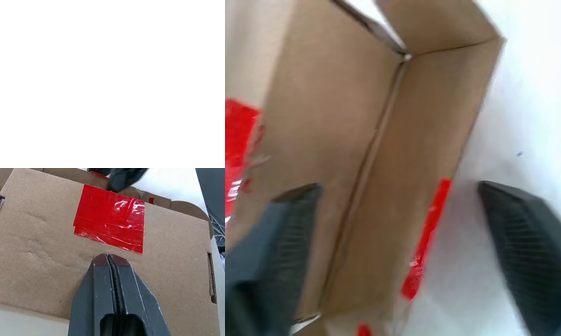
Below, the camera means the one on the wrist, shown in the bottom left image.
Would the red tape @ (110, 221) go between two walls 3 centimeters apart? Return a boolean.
False

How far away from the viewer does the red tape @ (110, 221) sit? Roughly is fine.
12 centimeters

